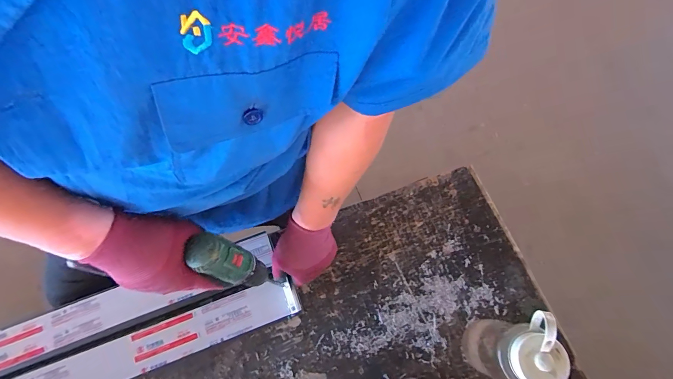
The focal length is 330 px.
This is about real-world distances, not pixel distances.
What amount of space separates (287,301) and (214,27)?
50.4 cm

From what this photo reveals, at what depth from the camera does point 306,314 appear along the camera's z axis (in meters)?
0.620

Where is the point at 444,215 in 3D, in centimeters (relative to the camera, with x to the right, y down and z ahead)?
(23.2, 5.5, 68.2)

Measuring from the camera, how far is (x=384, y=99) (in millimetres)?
348

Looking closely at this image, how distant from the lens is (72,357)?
57.9 cm

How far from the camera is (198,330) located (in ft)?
1.933

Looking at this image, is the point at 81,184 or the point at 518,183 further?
the point at 518,183

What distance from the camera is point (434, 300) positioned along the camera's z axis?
623 mm

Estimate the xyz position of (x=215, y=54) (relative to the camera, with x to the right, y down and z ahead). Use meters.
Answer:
(-0.072, -0.081, 0.204)

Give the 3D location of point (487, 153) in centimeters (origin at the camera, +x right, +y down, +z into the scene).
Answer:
(80.1, -18.7, 169.1)

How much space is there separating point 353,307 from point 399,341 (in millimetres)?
107

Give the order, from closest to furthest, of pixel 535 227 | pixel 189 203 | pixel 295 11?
pixel 295 11
pixel 189 203
pixel 535 227

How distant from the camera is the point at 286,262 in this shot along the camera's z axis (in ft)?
1.760

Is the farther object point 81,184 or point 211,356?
point 211,356

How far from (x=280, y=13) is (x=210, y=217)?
1.269 feet

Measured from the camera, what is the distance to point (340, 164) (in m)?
0.434

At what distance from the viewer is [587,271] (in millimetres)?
1431

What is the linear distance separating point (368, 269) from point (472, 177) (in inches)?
12.11

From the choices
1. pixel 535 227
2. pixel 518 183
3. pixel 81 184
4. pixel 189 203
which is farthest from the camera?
pixel 518 183

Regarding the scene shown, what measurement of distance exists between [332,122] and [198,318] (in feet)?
1.428

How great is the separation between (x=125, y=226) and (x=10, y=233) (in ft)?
0.284

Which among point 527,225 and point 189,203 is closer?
point 189,203

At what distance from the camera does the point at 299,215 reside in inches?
19.83
